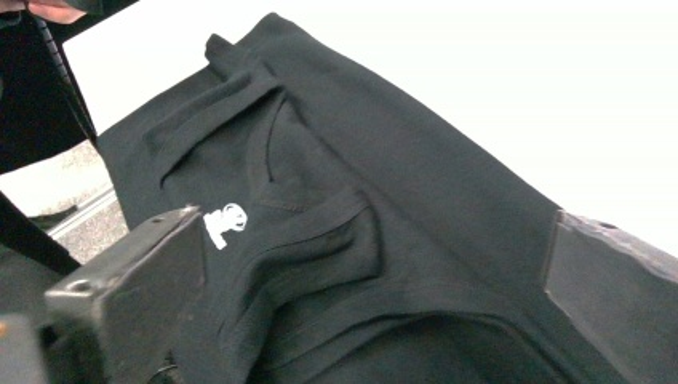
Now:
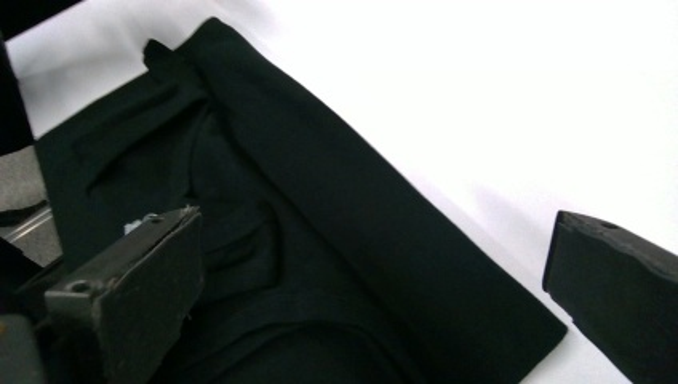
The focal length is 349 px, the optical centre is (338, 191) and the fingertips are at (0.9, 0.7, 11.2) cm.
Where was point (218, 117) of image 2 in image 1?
[293, 106]
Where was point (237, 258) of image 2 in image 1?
[337, 246]
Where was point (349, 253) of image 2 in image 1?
[455, 241]
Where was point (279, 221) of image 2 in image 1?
[374, 208]
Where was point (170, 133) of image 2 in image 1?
[245, 122]
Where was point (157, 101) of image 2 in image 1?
[231, 90]
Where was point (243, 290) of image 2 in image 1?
[346, 280]
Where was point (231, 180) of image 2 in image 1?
[315, 167]
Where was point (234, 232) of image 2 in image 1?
[331, 219]
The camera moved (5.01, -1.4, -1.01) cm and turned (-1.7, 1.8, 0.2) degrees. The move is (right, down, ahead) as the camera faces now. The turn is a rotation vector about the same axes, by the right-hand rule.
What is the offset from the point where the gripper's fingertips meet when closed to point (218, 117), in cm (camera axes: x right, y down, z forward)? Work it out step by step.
Same point in image 1: (293, 106)
Lens distortion: small
Without the rotation = (293, 106) rotated by (1.7, -1.8, -0.2) degrees = (281, 95)
Parallax in x = 281 − 218 = 63 px
Pixels from centre = 281 − 338 = -57 px
Depth = (focal length × move right − pixels from centre × move ahead) ÷ parallax = (349 × 5.01 − (-57) × (-1.01)) ÷ 63 = (1748.49 − 57.57) ÷ 63 = 1690.92 ÷ 63 = 26.8 cm
Right of the camera = (x − centre x) × depth ÷ focal length = (218 − 338) × 26.8 ÷ 349 = -9.2 cm
Down from the camera = (y − centre y) × depth ÷ focal length = (117 − 191) × 26.8 ÷ 349 = -5.7 cm
Offset = (right, down, depth) − fingertips = (-9.2, -5.7, 26.8) − (0.9, 0.7, 11.2) = (-10.1, -6.4, 15.6) cm
Between the fingers? no
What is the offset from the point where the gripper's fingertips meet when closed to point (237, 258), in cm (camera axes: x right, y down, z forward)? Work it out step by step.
Same point in image 1: (337, 246)
Lens distortion: small
Without the rotation = (337, 246) rotated by (1.7, -1.8, -0.2) degrees = (326, 235)
Parallax in x = 326 − 237 = 89 px
Pixels from centre = 326 − 338 = -12 px
Depth = (focal length × move right − pixels from centre × move ahead) ÷ parallax = (349 × 5.01 − (-12) × (-1.01)) ÷ 89 = (1748.49 − 12.12) ÷ 89 = 1736.37 ÷ 89 = 19.5 cm
Right of the camera = (x − centre x) × depth ÷ focal length = (237 − 338) × 19.5 ÷ 349 = -5.6 cm
Down from the camera = (y − centre y) × depth ÷ focal length = (258 − 191) × 19.5 ÷ 349 = 3.7 cm
Offset = (right, down, depth) − fingertips = (-5.6, 3.7, 19.5) − (0.9, 0.7, 11.2) = (-6.5, 3.0, 8.3) cm
Between the fingers? no
